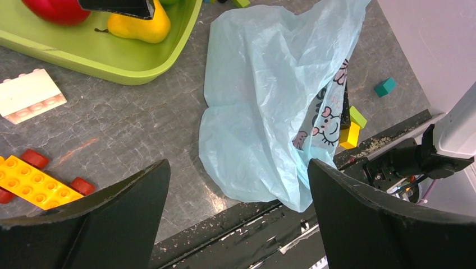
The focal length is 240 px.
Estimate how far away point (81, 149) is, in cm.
32.5
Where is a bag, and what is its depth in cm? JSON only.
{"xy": [280, 52], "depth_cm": 30.8}
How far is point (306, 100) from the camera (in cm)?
28.7
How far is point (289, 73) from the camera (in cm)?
29.8
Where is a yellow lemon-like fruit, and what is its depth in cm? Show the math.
Position in the image: (149, 31)
Edges: (114, 35), (167, 17)
Size in pixels = √((167 - 114)² + (35 - 17)²) = 56 px
True size ≈ 8.5 cm
Depth = focal length × true size / size in pixels = 240 × 8.5 / 56 = 36.4 cm
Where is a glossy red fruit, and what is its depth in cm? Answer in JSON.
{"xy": [63, 12], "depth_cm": 31.5}
